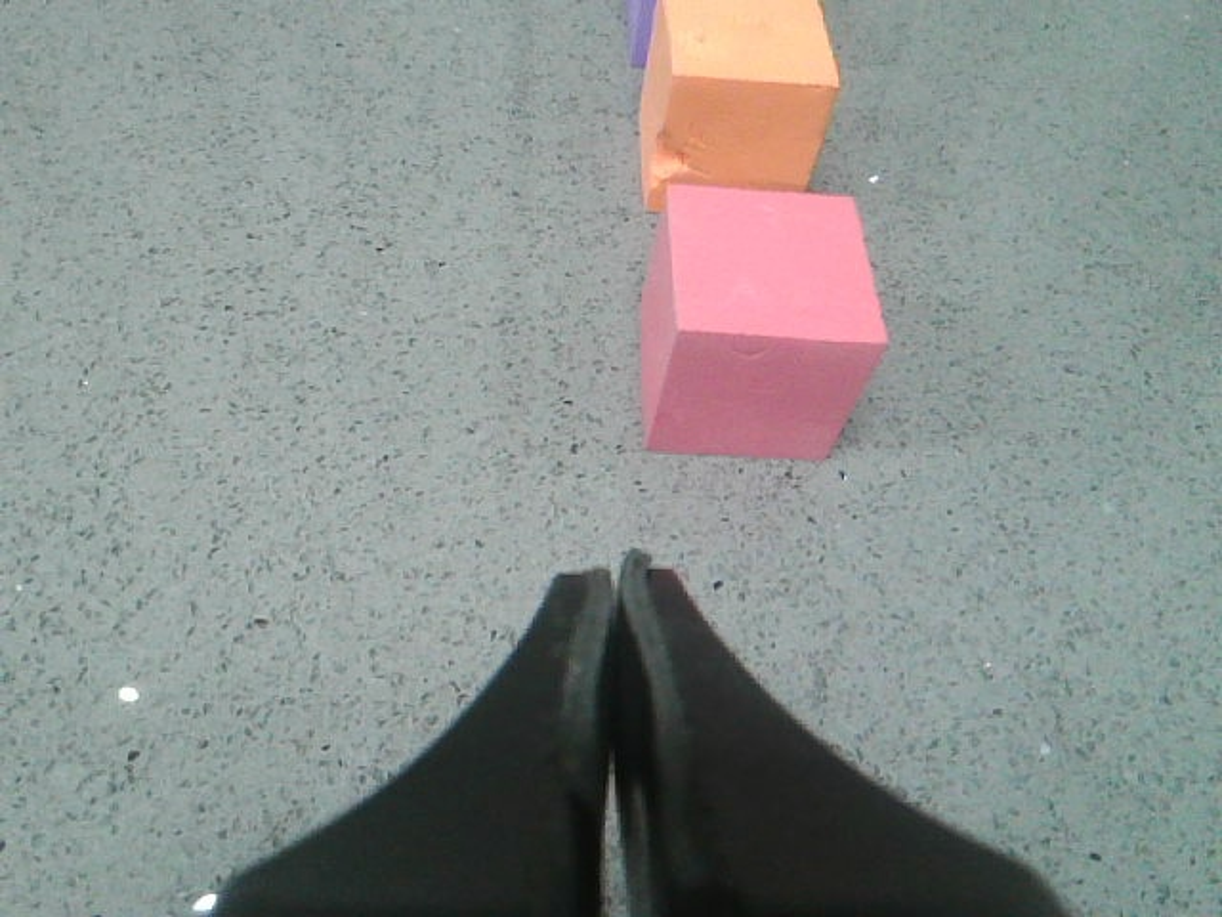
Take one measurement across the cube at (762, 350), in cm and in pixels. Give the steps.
Physical size ≈ 8.1 cm
Edges: (757, 454), (771, 191)
Apparent size = √((771 − 757)² + (454 − 191)²) = 263 px
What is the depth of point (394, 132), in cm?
37.6
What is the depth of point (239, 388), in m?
0.296
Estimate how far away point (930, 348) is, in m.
0.338
